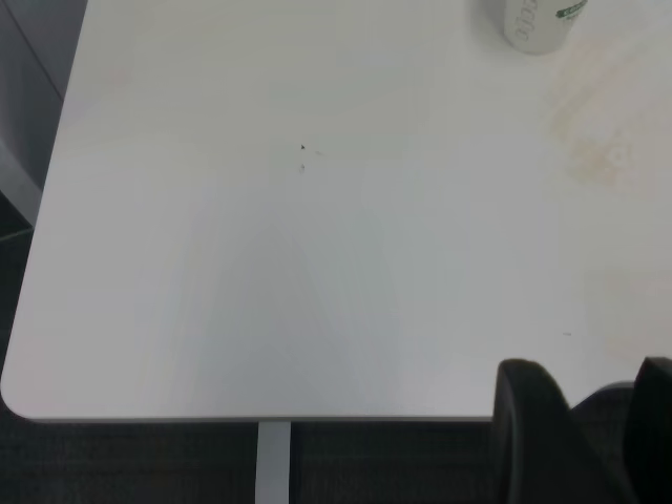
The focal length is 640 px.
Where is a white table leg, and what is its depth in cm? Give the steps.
Location: (271, 487)
Edges: (257, 462), (289, 463)
Span in the image = sqrt((289 - 257)^2 + (463 - 462)^2) = 32 px
Real span: about 6.9 cm
Depth = focal length * real span / span in the image = 640 * 6.9 / 32 = 138.0 cm
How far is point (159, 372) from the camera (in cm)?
48.2
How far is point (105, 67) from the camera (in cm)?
61.3
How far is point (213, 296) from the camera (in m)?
0.508
